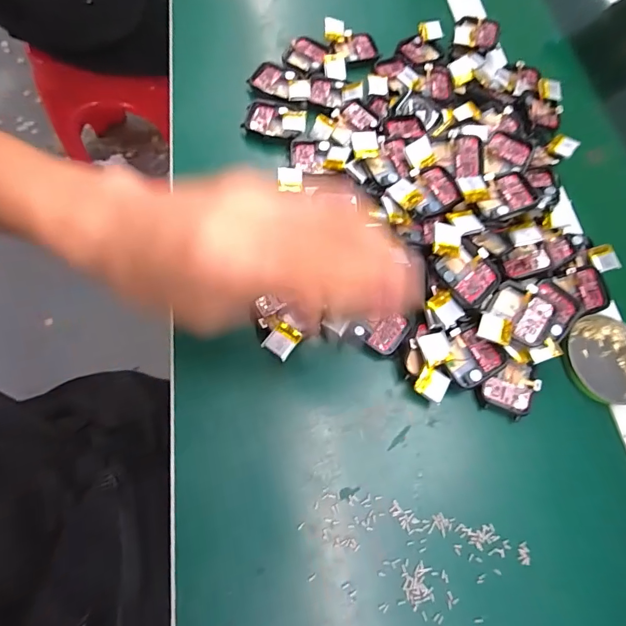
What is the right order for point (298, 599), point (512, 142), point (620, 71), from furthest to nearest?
point (620, 71)
point (512, 142)
point (298, 599)

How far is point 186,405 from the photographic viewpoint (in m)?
0.28

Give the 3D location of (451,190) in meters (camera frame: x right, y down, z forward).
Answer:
(0.103, -0.090, 0.288)

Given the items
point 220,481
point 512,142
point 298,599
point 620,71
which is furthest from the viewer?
point 620,71

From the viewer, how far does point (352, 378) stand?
0.936 ft

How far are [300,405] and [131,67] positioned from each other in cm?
75.4

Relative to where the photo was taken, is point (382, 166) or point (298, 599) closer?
point (298, 599)

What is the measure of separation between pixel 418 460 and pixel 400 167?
0.687 feet

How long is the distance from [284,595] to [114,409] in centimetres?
26.7

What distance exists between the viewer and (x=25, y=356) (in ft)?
3.50

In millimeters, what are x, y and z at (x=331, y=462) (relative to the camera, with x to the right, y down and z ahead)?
(13, 94, 264)

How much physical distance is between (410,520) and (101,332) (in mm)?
1047

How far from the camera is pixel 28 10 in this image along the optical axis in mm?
586

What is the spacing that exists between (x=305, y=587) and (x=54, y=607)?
0.21 metres

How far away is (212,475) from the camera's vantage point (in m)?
0.26

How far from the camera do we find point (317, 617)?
0.765ft

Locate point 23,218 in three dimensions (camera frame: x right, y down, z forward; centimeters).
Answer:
(-14.3, -4.8, 21.9)

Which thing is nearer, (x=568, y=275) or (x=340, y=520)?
(x=340, y=520)

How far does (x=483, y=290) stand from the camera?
0.27m

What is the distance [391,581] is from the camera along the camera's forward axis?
0.24 metres

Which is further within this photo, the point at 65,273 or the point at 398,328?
the point at 65,273

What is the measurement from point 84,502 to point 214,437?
0.515 feet

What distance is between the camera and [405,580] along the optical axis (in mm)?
239
